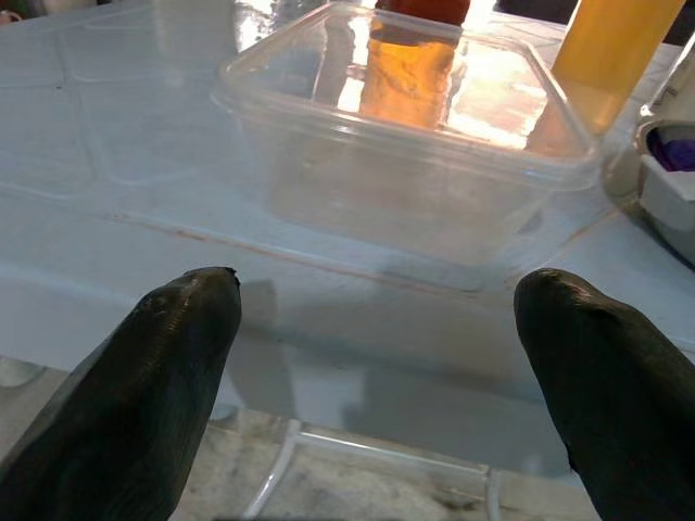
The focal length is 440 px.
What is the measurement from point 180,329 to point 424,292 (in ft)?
0.29

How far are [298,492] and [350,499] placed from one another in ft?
0.32

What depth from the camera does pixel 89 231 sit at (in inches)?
5.49

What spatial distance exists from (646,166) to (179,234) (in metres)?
0.20

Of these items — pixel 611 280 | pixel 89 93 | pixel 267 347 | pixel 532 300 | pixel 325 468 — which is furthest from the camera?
pixel 325 468

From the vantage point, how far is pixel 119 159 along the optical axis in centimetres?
17.5

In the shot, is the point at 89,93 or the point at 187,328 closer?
the point at 187,328

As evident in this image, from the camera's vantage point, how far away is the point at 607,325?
7.2cm

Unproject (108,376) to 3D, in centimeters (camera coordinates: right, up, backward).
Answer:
(-3.4, -1.6, -6.1)

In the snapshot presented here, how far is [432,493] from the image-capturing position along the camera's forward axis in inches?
33.42

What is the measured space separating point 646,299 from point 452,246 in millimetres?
71

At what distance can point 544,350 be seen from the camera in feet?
0.29

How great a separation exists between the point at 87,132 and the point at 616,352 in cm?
20.5

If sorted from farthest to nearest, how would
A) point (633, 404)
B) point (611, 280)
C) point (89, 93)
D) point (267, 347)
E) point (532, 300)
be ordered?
point (89, 93) > point (611, 280) > point (267, 347) > point (532, 300) > point (633, 404)

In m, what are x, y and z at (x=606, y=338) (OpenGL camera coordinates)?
(0.041, -0.013, -0.071)

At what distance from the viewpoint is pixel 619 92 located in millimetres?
281

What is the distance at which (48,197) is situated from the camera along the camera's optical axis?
0.15 metres

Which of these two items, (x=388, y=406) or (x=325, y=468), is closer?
(x=388, y=406)

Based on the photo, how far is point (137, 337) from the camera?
2.66 inches

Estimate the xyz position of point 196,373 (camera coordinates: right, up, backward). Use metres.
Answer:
(-0.027, -0.020, -0.076)

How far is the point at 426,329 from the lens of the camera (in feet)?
0.43

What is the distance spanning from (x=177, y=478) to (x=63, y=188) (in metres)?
0.13

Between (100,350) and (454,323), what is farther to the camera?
(454,323)
